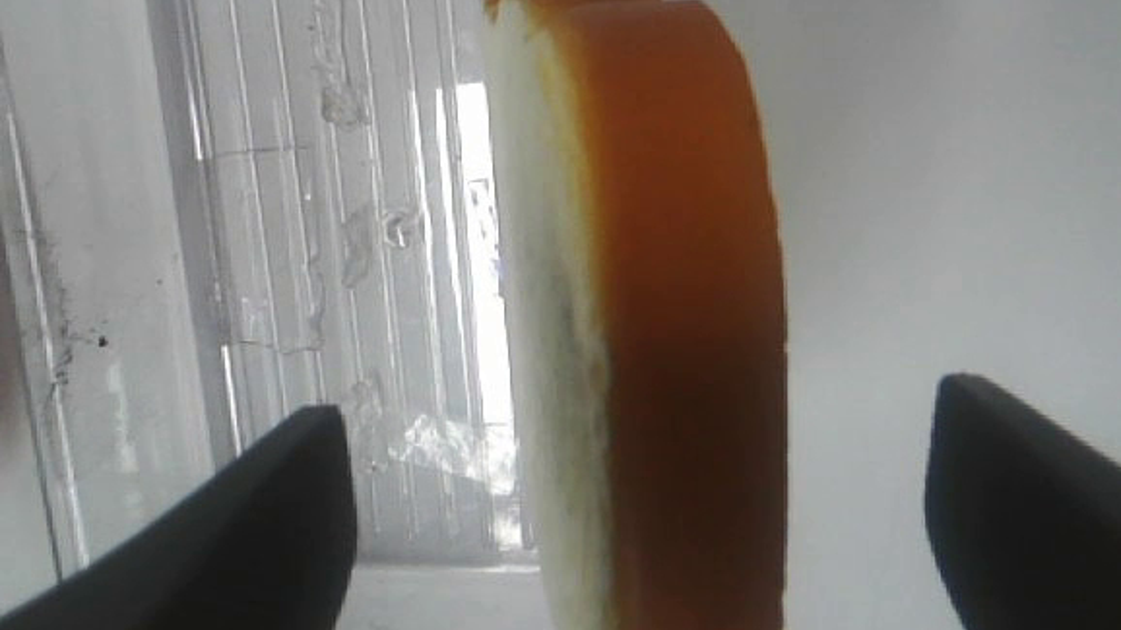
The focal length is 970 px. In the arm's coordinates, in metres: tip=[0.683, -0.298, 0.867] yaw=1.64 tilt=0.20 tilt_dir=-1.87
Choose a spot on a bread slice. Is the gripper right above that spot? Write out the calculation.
Bread slice: at (640, 249)
Spot straight below the gripper: (622, 459)
Error right in the image ≈ 0.003 m
Error up in the image ≈ 0.031 m
Image right, in the arm's axes = (cos(yaw), sin(yaw)) = (cos(1.64), sin(1.64)) = (-0.069, 0.998)
Image up, in the arm's axes = (-sin(yaw), cos(yaw)) = (-0.998, -0.069)
Move = error right · image right + error up · image up = 0.003 · (-0.069, 0.998) + 0.031 · (-0.998, -0.069) = (-0.031, 0.001) m
New position = tip + move = (0.683, -0.298) + (-0.031, 0.001) = (0.652, -0.297) m
Distance to move = √((-0.031)² + 0.001²) = 0.031 m
Lined up (within 0.02 m)? 0.031 ≥ 0.02, so no
